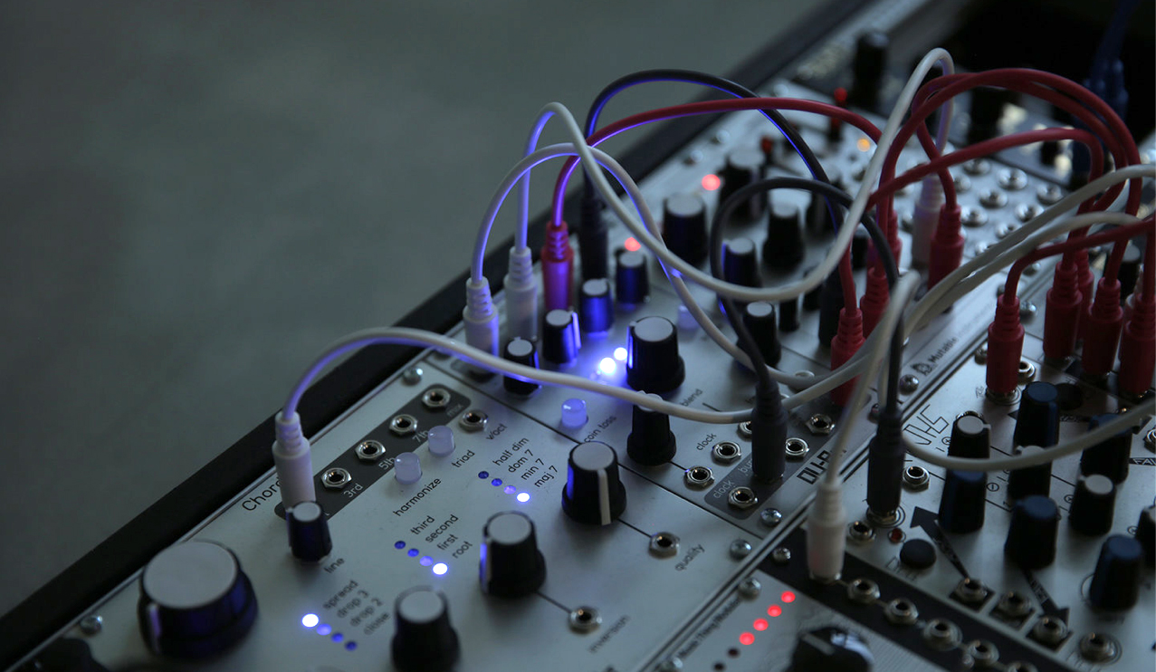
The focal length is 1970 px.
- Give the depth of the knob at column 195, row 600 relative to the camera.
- Its depth is about 42 centimetres.
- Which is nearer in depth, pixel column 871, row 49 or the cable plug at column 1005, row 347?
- The cable plug at column 1005, row 347 is closer.
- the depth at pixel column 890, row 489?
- Approximately 45 centimetres.
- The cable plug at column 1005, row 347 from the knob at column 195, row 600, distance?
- Somewhere around 20 centimetres.
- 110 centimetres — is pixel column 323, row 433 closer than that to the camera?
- Yes.
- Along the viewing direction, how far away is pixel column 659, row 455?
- 47 centimetres or so.
